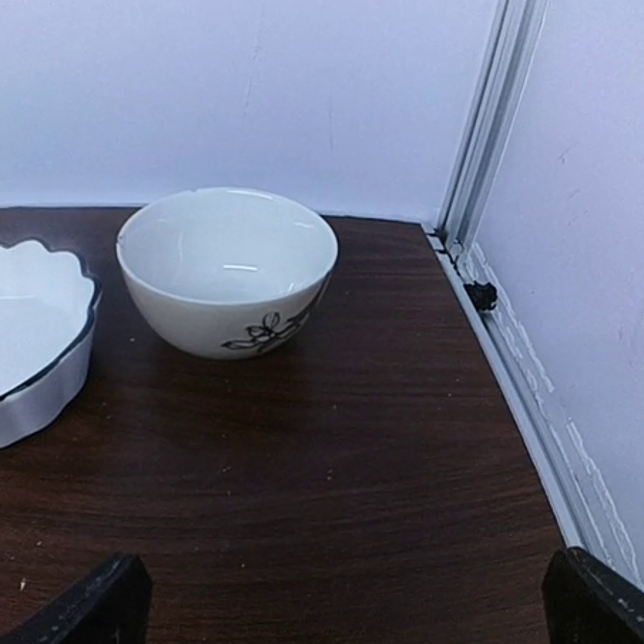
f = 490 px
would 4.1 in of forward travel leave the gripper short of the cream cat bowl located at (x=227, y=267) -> yep
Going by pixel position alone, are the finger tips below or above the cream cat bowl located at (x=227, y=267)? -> below
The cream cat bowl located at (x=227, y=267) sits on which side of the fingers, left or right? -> left
